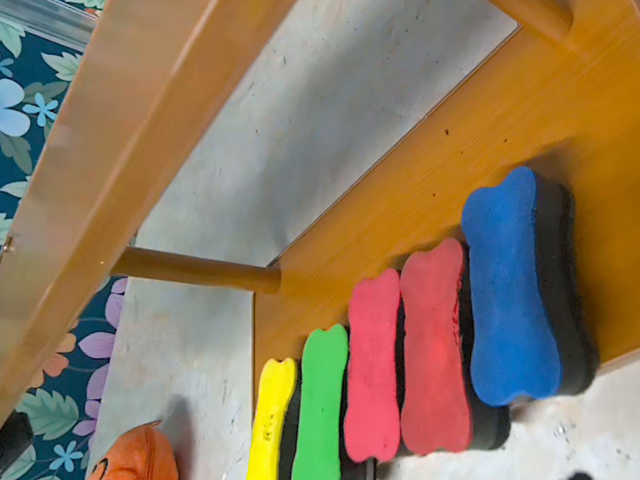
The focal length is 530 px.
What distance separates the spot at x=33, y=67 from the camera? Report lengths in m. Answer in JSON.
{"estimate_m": 0.81}

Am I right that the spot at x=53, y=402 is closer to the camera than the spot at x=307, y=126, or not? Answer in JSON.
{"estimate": false}

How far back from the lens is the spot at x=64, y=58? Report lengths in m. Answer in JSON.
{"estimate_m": 0.83}

